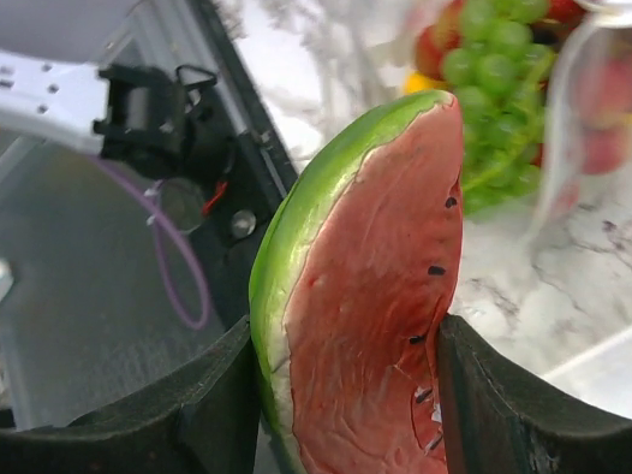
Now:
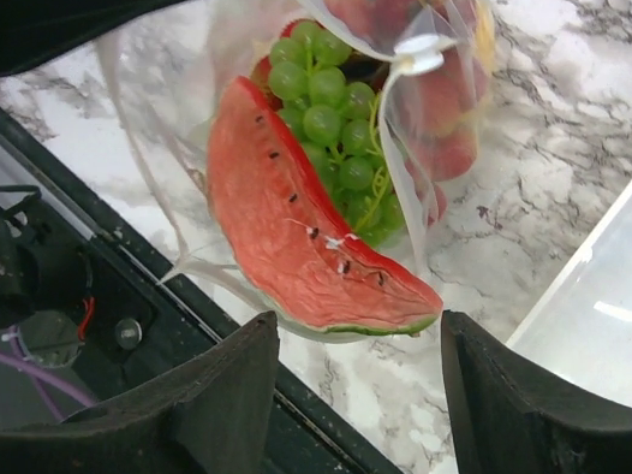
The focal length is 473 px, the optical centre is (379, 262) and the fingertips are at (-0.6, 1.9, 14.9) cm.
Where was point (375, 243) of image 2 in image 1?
[491, 203]
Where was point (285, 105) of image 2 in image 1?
[465, 44]
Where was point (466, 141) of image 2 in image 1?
[622, 143]
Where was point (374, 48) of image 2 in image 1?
out of view
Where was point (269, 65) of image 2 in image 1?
[462, 5]
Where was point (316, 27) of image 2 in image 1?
out of view
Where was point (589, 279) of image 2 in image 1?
out of view
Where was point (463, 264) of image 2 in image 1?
[568, 270]
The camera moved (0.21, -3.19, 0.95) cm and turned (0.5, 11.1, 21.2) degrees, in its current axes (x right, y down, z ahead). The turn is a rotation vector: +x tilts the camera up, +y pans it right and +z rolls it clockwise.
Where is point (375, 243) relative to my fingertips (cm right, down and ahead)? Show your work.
Match in image 1: (491, 203)
Lens distortion: small
Without the rotation = (491, 203) rotated by (-0.5, -11.1, -21.2) degrees = (372, 189)
Disparity in y = 189 - 243 = -54 px
Pixels from centre = 189 - 262 = -73 px
Depth = (focal length * move down - pixels from centre * move ahead) / disparity = (473 * (-3.19) - (-73) * 0.95) / (-54) = (-1508.87 - (-69.35)) / (-54) = -1439.52 / (-54) = 26.7 cm
Right of the camera = (x - centre x) * depth / focal length = (375 - 379) * 26.7 / 473 = -0.2 cm
Down from the camera = (y - centre y) * depth / focal length = (243 - 262) * 26.7 / 473 = -1.1 cm
From the fingertips = (right, down, depth) - fingertips = (-0.2, -1.1, 26.7) - (-0.6, 1.9, 14.9) = (0.4, -3.0, 11.8) cm
Would closing now pinch that exact spot? no
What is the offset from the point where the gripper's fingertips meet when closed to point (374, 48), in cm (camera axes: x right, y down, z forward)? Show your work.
Match in image 1: out of view, so can't triangulate
Estimated depth: about 16.3 cm
Right of the camera = (x - centre x) * depth / focal length = (374 - 379) * 16.3 / 473 = -0.2 cm
Down from the camera = (y - centre y) * depth / focal length = (48 - 262) * 16.3 / 473 = -7.4 cm
From the fingertips = (right, down, depth) - fingertips = (-0.2, -7.4, 16.3) - (-0.6, 1.9, 14.9) = (0.4, -9.3, 1.4) cm
Would closing now pinch that exact spot? no
